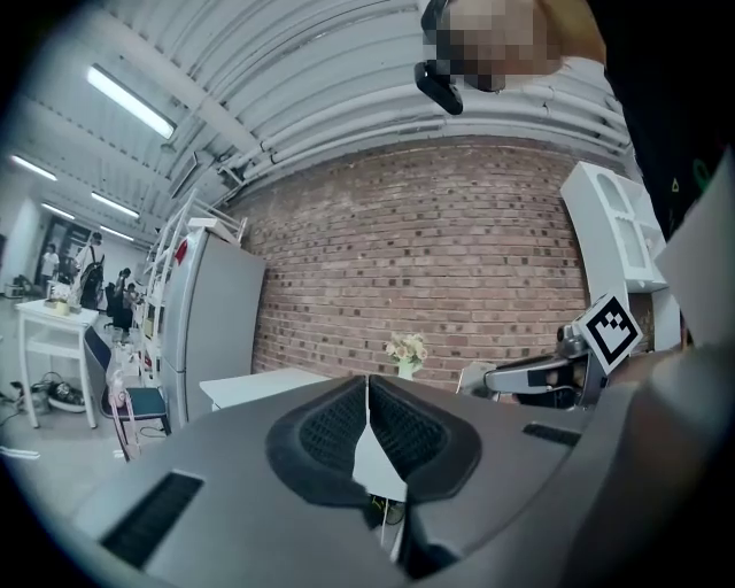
- Tell me the distance from the camera to the spot at (496,165). Give it in centimetres.
= 88.7
- Does the spot at (264,385) fall at a range of less than 50 cm from the camera?
= No
- Check which of the spot at (477,317) and the spot at (268,170) is farther from the camera.
= spot at (268,170)
